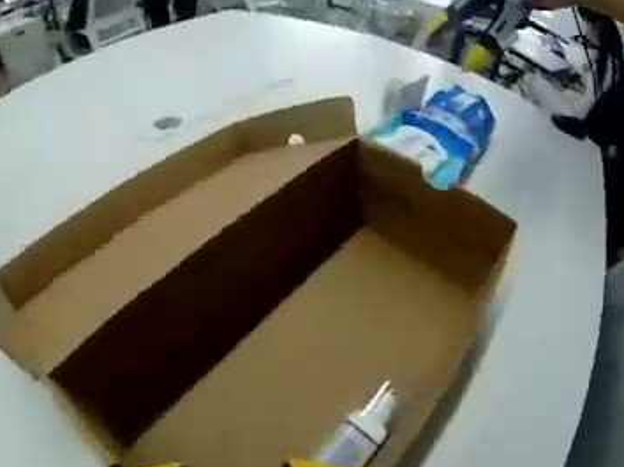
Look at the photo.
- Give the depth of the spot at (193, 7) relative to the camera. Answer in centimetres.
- 258.7 centimetres.
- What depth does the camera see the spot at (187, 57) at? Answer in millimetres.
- 708 millimetres.
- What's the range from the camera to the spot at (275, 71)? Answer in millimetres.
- 648 millimetres.
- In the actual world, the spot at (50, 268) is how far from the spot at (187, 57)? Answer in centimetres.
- 60.8 centimetres.
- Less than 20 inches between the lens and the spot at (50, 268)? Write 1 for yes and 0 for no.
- 1
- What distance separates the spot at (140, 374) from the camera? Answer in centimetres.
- 19.9 centimetres.
